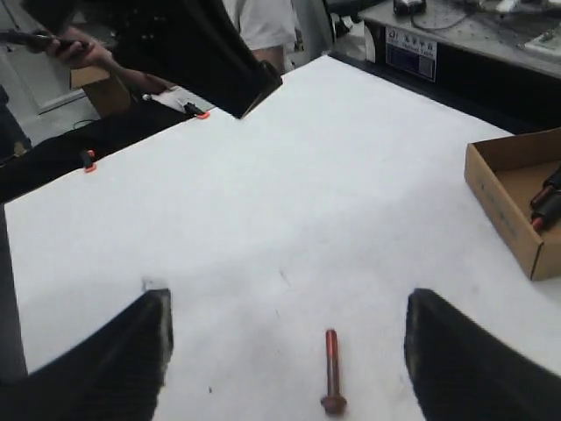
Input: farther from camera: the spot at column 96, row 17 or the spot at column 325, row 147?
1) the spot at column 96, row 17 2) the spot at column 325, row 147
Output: 2) the spot at column 325, row 147
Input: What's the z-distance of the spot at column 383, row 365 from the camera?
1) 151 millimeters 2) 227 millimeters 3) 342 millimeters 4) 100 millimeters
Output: 3) 342 millimeters
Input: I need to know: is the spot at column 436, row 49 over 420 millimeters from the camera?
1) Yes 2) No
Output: 1) Yes
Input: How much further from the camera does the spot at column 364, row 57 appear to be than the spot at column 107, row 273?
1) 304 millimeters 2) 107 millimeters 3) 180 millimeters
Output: 1) 304 millimeters
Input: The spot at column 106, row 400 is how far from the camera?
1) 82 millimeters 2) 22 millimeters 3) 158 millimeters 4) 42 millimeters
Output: 1) 82 millimeters
